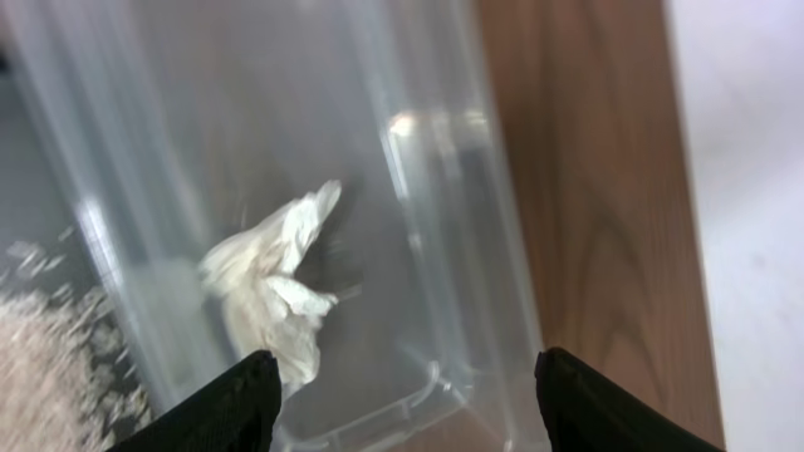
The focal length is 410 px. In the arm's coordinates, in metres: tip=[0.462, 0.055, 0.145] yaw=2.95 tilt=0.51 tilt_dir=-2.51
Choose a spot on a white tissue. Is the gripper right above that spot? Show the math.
White tissue: at (274, 312)
Where the gripper would land: (310, 264)
Offset right in the image ≈ -0.022 m
Offset up in the image ≈ -0.019 m
Image right, in the arm's axes = (cos(yaw), sin(yaw)) = (cos(2.95), sin(2.95)) = (-0.982, 0.190)
Image up, in the arm's axes = (-sin(yaw), cos(yaw)) = (-0.190, -0.982)
Move = offset right · image right + offset up · image up = -0.022 · (-0.982, 0.190) + (-0.019) · (-0.190, -0.982) = (0.025, 0.014) m
Goal = tip + move = (0.462, 0.055) + (0.025, 0.014) = (0.487, 0.069) m
Distance to move = √(0.025² + 0.014²) = 0.029 m
Lined up (within 0.02 m)? 0.029 ≥ 0.02, so no
